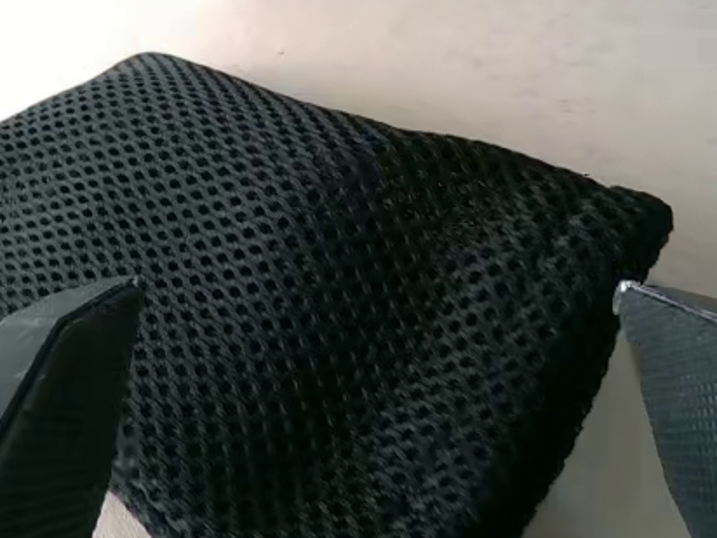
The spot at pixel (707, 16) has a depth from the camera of 197 mm.
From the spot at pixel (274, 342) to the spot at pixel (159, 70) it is 88 mm.
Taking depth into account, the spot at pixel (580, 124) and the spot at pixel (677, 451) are 104 mm apart.
